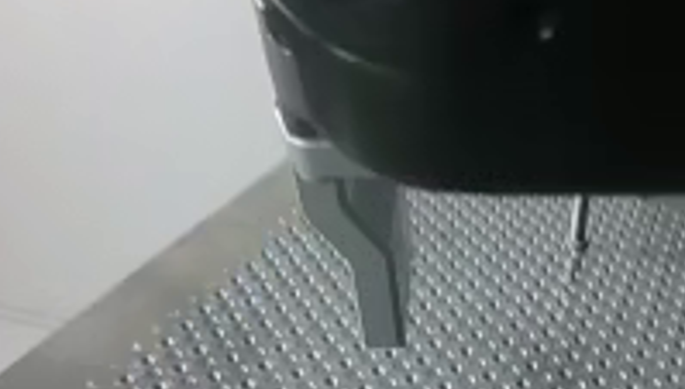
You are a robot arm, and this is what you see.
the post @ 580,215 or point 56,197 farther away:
point 56,197
